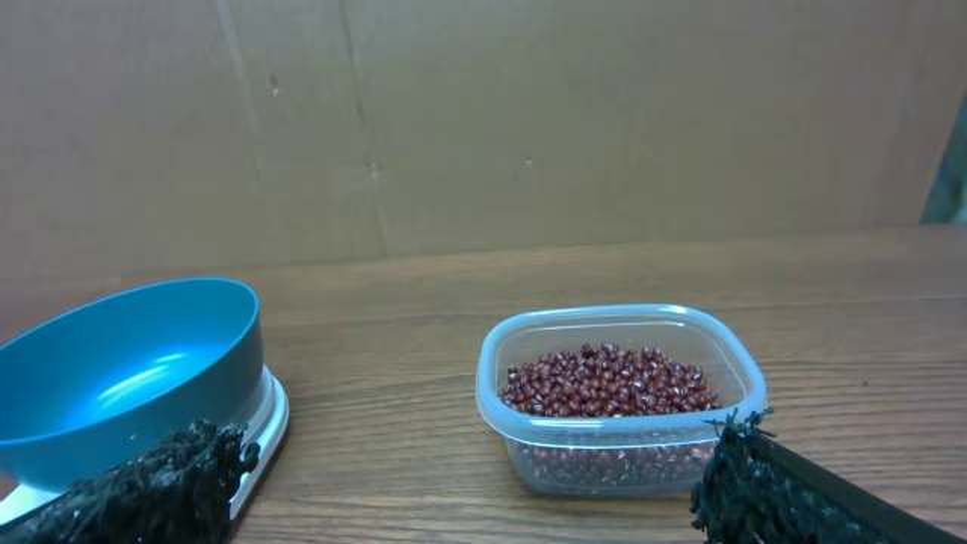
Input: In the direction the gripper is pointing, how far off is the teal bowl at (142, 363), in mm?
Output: About 237 millimetres.
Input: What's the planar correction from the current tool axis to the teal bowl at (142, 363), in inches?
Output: The alignment correction needed for the teal bowl at (142, 363) in the end effector's frame is 10.3 inches left and 5.9 inches down.
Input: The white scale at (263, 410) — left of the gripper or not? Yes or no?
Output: yes
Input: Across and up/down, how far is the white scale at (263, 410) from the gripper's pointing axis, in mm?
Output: To line the gripper up with the white scale at (263, 410) in its own frame, it should move 152 millimetres left and 159 millimetres down.
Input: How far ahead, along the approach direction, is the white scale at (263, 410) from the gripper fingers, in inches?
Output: The white scale at (263, 410): 7.7 inches.
